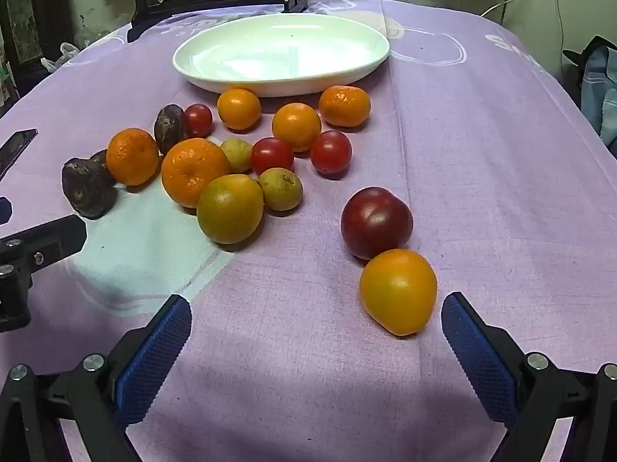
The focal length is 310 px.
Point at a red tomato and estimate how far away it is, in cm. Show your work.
Pixel: (270, 153)
Edge pixels: (251, 157), (293, 152)
Size in the image = √((293 - 251)² + (157 - 152)²) = 42 px
Real size ≈ 2.8 cm
Distance = focal length · real size / size in the image = 310 · 2.8 / 42 = 20.7 cm
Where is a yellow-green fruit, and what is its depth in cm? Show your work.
Pixel: (230, 203)
Edge pixels: (230, 174), (230, 244)
Size in the image = 244 - 174 = 70 px
Real size ≈ 3.9 cm
Distance = focal length · real size / size in the image = 310 · 3.9 / 70 = 17.3 cm
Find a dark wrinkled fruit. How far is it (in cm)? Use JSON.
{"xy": [90, 194], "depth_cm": 18.0}
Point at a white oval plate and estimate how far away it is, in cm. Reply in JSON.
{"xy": [284, 54], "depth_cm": 35.8}
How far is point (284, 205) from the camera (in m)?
0.187
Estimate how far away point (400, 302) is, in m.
0.129
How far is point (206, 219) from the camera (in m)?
0.163
